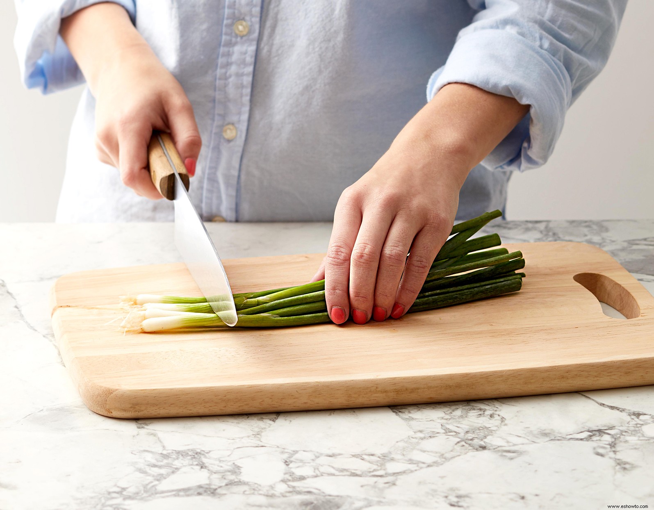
I'd like the distance from the camera to the bundle of green onion at (309,305).
Answer:
0.647 m
Report the point-to-point distance between the knife at (191,227) and the bundle of green onion at (309,305).
Answer:
0.106 m
How far away from the viewer does the knife at (191,227) sit?
Answer:
0.685 m
camera to point (140,131) distance pls
Answer:
0.708 m
How far is point (314,297) from where the picture was taken?
Answer:
0.650 m
What's the distance to point (527,61) from the camera position?
Answer:
0.673 m
